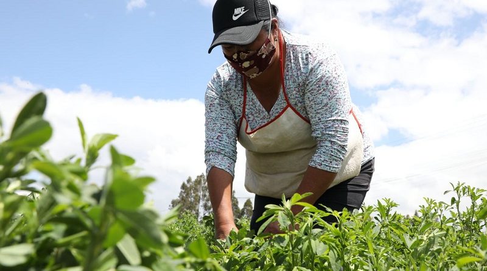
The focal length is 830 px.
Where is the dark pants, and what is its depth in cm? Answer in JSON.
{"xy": [329, 198], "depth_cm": 273.0}
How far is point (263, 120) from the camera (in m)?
2.745
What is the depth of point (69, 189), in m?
1.265
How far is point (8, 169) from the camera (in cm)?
129.4
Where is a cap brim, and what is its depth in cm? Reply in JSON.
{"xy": [237, 35], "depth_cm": 261.0}
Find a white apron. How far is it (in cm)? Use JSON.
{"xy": [289, 150], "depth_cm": 279.2}
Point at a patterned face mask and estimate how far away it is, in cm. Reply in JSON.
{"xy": [252, 59], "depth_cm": 263.3}
